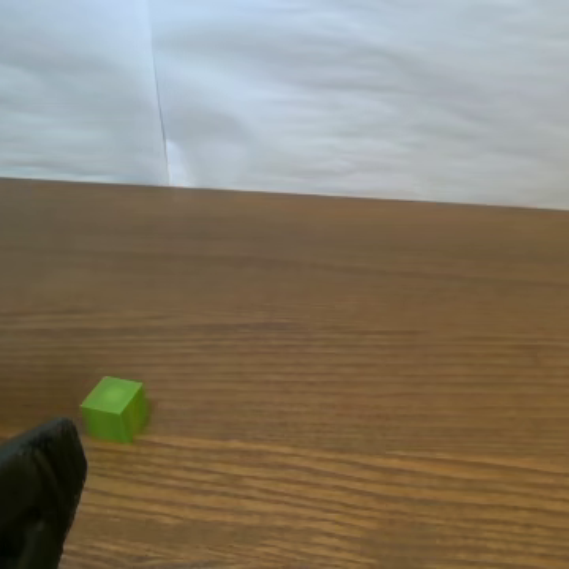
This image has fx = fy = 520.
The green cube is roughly 3.7 cm across.
